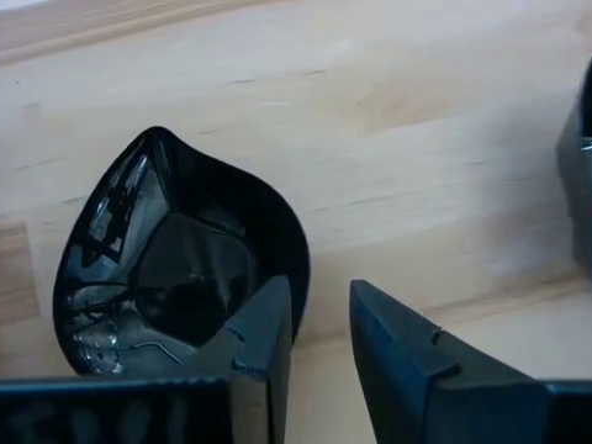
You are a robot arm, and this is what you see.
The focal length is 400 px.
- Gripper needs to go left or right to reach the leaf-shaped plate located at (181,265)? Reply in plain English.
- With respect to the fingers, the leaf-shaped plate located at (181,265) is located on the left.
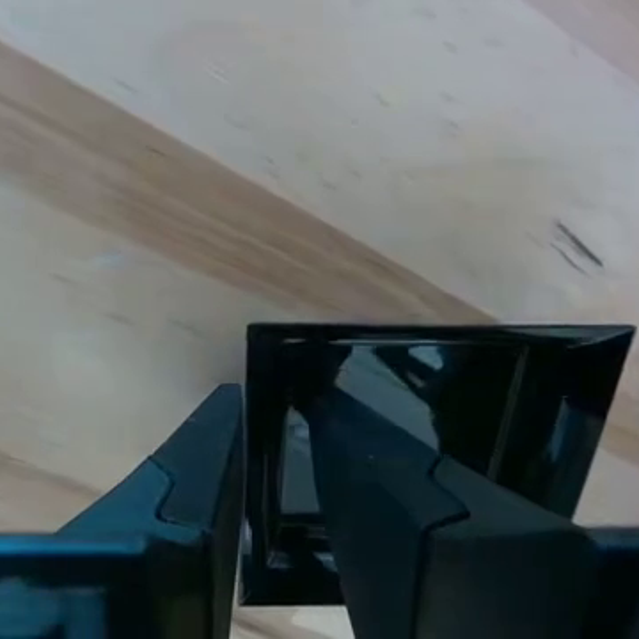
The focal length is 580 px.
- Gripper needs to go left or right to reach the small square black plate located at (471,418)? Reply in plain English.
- With respect to the fingers, the small square black plate located at (471,418) is located on the right.
